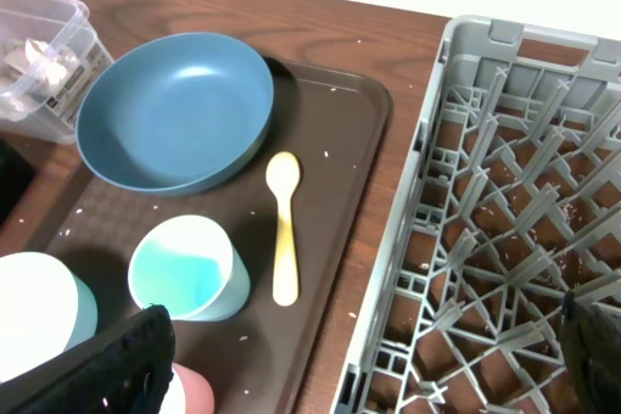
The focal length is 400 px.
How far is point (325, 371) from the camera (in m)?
0.326
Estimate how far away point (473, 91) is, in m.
0.431
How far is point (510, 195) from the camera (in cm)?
38.7
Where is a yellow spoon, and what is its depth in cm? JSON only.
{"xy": [283, 172], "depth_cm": 40.7}
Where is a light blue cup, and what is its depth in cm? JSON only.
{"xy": [188, 275], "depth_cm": 32.7}
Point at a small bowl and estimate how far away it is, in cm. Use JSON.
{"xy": [34, 302], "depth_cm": 34.9}
